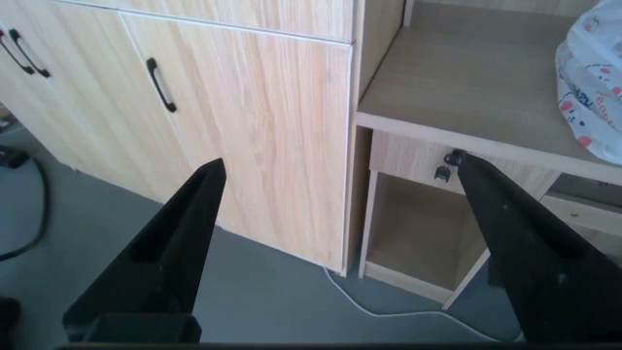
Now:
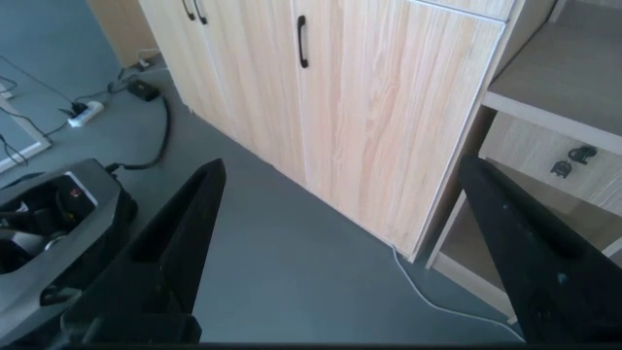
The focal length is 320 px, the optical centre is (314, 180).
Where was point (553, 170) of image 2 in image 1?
[436, 176]
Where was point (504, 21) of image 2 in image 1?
[350, 43]
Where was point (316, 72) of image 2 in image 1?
[187, 114]
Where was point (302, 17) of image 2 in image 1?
[151, 60]
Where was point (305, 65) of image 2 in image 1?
[173, 109]
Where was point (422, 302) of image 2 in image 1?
[363, 315]
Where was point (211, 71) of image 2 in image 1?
[77, 126]
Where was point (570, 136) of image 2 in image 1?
[440, 143]
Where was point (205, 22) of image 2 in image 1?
[47, 75]
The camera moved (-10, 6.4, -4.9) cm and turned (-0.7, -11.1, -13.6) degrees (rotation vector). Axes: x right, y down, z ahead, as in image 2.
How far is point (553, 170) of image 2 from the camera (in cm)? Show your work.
In image 1: (436, 176)
Lens distortion: small
With the camera's turn undone = (436, 176) rotated by (0.7, 11.1, 13.6) degrees = (511, 211)
Parallax in x = 511 - 553 = -42 px
Pixels from centre = 511 - 314 = 197 px
Depth = (focal length * move right - pixels from centre * move ahead) / parallax = (320 * (-10) - 197 * (-4.9)) / (-42) = (-3200 - (-965.3)) / (-42) = -2234.7 / (-42) = 53.2 cm
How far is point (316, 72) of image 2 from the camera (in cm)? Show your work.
In image 1: (187, 114)
Lens distortion: small
With the camera's turn undone = (187, 114) rotated by (0.7, 11.1, 13.6) degrees = (272, 94)
Parallax in x = 272 - 316 = -44 px
Pixels from centre = 272 - 314 = -42 px
Depth = (focal length * move right - pixels from centre * move ahead) / parallax = (320 * (-10) - (-42) * (-4.9)) / (-44) = (-3200 - 205.8) / (-44) = -3405.8 / (-44) = 77.4 cm
